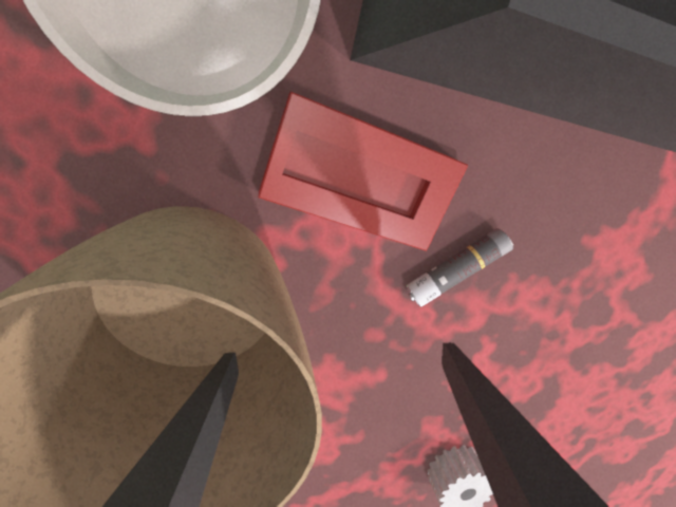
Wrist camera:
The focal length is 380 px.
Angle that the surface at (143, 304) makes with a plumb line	90 deg
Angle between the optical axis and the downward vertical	25 deg
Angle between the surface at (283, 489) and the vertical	2 deg
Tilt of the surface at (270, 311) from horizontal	88 deg
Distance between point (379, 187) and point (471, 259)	5cm
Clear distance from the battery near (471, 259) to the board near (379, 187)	1cm
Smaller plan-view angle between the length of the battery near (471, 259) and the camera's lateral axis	32 deg
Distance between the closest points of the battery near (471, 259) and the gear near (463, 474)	10cm
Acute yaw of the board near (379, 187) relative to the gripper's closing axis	23 deg
